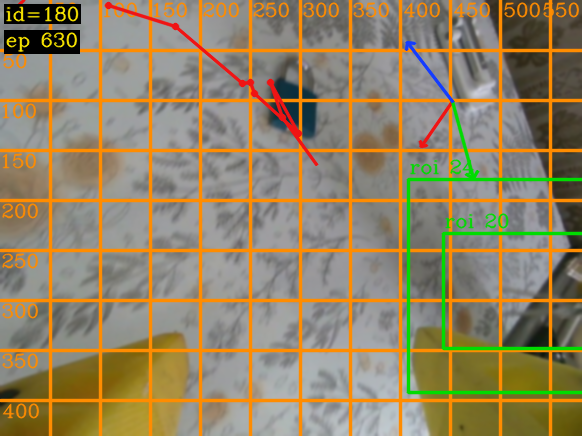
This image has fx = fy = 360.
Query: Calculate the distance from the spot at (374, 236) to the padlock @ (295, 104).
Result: 13.0 cm
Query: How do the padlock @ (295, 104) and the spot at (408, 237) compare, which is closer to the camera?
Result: The padlock @ (295, 104)
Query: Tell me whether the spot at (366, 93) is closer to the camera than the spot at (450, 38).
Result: Yes
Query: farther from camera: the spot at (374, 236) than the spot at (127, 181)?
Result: Yes
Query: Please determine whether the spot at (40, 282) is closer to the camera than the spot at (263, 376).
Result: Yes
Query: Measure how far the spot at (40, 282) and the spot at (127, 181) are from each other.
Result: 6.9 cm
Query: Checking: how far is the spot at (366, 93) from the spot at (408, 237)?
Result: 14.2 cm
